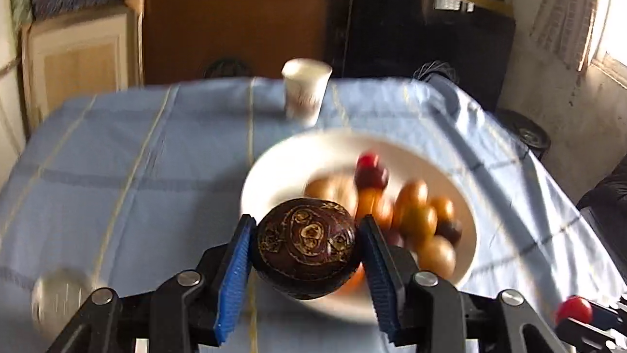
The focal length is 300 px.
The side of the image the blue checked cloth seen at (123, 185) must move toward to reach the paper cup seen at (306, 78) is the right.
In image terms, the vertical direction the white bowl seen at (282, 172) must move to reach the dark brown patterned fruit seen at (306, 253) is down.
Moving the blue checked cloth seen at (123, 185) over to the white bowl seen at (282, 172) requires a horizontal shift in the frame to the right.
In this photo, the way the blue checked cloth seen at (123, 185) must go, left or right, to reach the dark brown patterned fruit seen at (306, 253) is right.
In terms of distance from the viewer, the dark brown patterned fruit seen at (306, 253) is, compared with the paper cup seen at (306, 78), closer.
